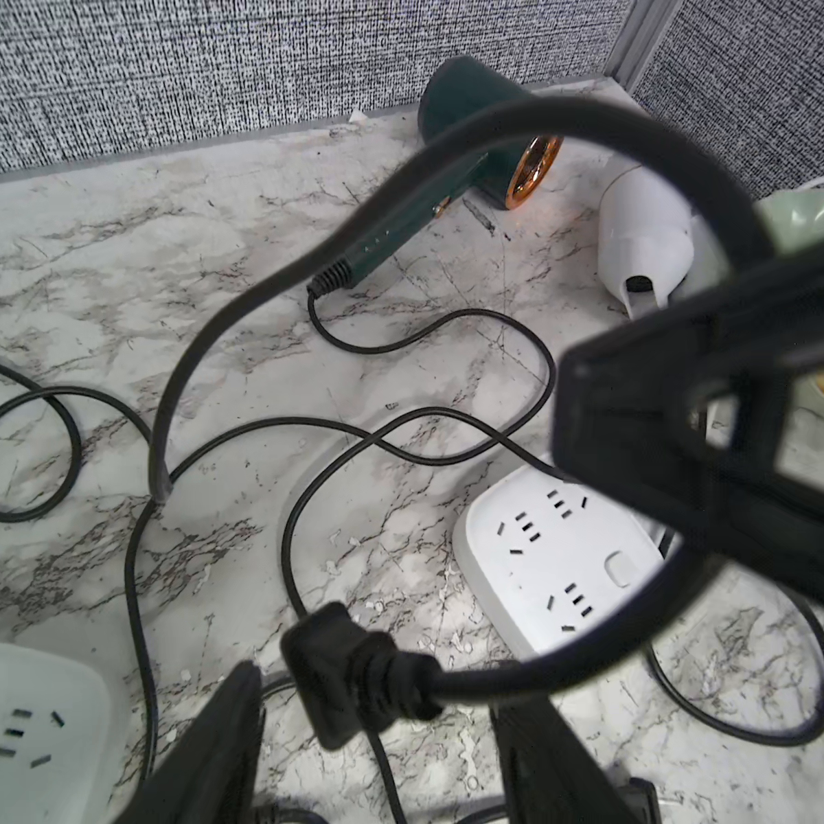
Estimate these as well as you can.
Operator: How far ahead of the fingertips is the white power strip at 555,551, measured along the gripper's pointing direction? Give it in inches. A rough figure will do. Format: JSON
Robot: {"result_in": 5}
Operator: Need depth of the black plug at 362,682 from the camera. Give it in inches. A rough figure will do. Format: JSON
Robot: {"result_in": 3}
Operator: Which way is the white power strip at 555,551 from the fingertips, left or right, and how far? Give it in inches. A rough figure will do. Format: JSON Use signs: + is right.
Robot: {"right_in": 4}
